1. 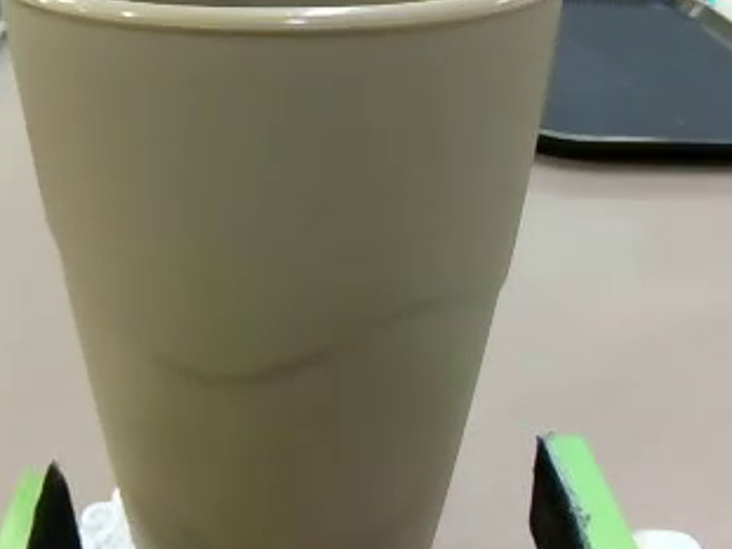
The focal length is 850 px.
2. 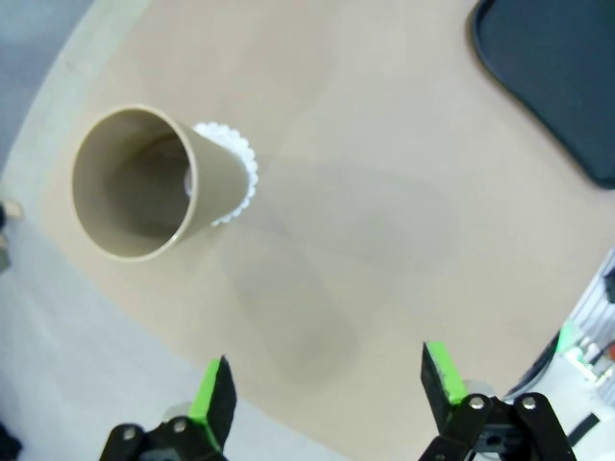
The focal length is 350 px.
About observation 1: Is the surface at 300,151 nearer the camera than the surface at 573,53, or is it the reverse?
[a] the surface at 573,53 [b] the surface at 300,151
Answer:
b
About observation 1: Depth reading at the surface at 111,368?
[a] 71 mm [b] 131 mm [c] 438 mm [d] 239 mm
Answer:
b
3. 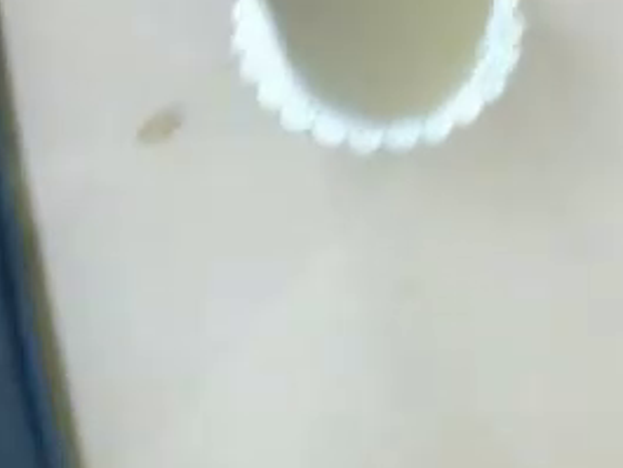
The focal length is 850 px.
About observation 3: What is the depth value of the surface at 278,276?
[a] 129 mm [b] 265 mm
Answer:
b
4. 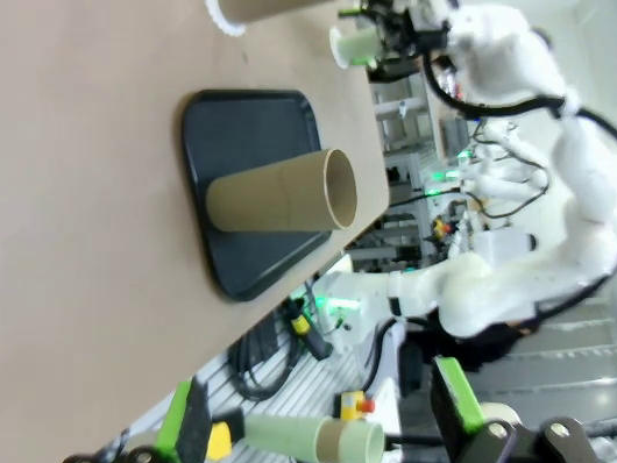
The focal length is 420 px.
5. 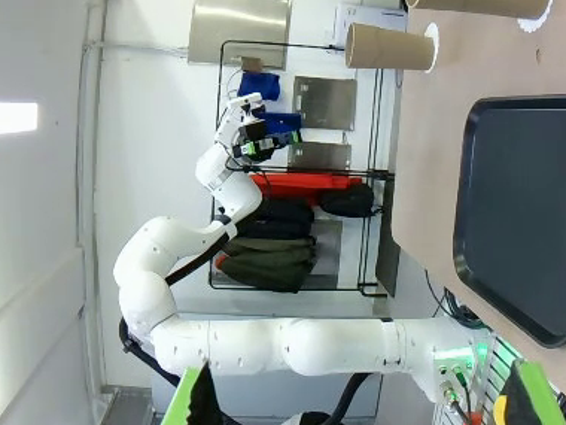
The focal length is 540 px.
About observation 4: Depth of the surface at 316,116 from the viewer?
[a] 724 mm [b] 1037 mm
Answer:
a
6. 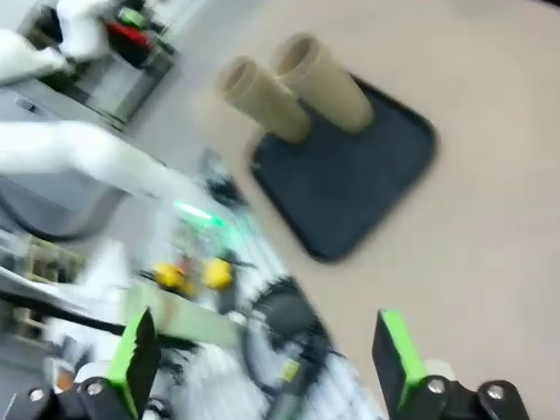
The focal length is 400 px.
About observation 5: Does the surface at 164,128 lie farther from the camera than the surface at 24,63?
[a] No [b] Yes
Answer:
b
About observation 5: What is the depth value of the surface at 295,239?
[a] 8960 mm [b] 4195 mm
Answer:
b
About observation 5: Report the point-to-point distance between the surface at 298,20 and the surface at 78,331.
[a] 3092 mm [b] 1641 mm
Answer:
a
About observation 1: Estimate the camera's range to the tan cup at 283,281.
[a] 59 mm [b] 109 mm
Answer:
b
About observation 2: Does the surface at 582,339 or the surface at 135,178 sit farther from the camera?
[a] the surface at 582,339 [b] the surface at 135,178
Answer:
a
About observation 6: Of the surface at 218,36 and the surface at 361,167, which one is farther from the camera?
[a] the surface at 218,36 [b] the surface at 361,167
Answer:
a
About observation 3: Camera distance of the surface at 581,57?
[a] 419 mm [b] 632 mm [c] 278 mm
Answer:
c
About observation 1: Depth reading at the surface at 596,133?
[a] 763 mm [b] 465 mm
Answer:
b
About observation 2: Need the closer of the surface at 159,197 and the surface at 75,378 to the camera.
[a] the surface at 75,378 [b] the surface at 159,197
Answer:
b
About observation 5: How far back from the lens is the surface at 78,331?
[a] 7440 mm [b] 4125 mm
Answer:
b
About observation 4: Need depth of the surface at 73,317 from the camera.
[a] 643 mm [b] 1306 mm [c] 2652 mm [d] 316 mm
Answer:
d
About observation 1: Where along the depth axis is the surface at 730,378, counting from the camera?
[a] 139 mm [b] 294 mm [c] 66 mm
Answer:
b
